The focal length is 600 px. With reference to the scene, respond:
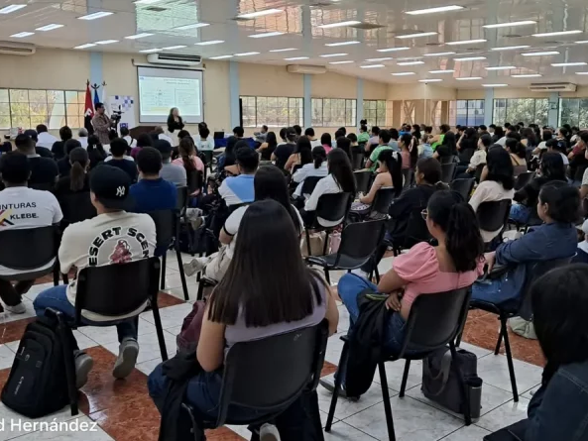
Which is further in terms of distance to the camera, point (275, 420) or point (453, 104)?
point (453, 104)

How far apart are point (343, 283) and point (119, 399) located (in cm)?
122

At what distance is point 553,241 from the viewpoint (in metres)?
2.92

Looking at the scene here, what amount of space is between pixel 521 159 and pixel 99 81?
11.6m

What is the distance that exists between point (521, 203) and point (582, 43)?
271 inches

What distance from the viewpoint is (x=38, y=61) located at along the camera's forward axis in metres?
14.4

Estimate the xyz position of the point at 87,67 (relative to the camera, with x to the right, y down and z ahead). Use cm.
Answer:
(-514, -381, 1527)

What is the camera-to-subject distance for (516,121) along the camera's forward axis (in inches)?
958

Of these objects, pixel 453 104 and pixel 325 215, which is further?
pixel 453 104

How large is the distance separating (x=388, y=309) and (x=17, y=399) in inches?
68.3

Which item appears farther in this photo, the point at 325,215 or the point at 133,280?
the point at 325,215

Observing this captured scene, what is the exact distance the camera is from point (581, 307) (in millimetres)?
1221

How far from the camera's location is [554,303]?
1.25 meters

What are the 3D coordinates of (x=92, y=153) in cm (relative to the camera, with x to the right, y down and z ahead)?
(-221, -74, 673)

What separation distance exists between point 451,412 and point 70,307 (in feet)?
6.01

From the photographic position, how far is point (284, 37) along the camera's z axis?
38.3 ft

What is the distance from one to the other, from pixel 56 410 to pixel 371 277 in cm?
281

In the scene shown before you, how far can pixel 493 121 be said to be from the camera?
24694 millimetres

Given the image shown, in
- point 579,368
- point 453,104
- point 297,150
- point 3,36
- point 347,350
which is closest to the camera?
point 579,368

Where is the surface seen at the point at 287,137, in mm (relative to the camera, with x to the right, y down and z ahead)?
(-107, -1320, 9538)

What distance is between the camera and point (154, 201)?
4.13 meters

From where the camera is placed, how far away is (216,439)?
2574 millimetres

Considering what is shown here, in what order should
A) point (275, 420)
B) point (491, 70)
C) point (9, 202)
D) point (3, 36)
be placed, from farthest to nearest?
point (491, 70)
point (3, 36)
point (9, 202)
point (275, 420)
